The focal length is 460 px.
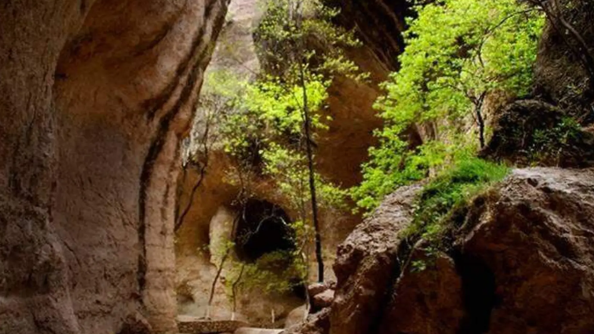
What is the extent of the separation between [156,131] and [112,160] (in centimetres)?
151

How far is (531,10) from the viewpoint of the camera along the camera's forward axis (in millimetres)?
8622

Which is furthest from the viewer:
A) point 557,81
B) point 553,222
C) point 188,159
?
point 188,159

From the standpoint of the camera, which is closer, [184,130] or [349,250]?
[349,250]

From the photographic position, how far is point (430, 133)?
43.4ft

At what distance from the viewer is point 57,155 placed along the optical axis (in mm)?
6036

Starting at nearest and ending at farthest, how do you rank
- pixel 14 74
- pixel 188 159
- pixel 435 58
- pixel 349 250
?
pixel 14 74 < pixel 349 250 < pixel 435 58 < pixel 188 159

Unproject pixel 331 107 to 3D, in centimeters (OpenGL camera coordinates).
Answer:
(146, 253, -1931)

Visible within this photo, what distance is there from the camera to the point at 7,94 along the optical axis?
438 centimetres

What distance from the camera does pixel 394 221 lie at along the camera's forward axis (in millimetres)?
5334

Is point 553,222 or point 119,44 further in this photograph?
point 119,44

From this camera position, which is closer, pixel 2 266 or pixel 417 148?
pixel 2 266

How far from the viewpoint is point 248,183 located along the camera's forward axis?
18.8 m

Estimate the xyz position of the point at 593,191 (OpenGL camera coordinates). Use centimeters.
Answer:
(260, -22, -405)

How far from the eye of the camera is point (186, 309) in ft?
68.0

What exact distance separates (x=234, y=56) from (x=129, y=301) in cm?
1466

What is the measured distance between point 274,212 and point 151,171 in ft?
39.3

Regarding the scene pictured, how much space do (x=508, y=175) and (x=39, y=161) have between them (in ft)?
15.7

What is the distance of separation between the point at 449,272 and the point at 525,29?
21.9 feet

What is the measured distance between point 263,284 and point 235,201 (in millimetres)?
4225

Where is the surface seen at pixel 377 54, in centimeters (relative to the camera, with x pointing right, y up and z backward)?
(289, 405, -1647)

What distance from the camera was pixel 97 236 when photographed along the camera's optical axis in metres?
7.75

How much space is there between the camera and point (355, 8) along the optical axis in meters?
16.0
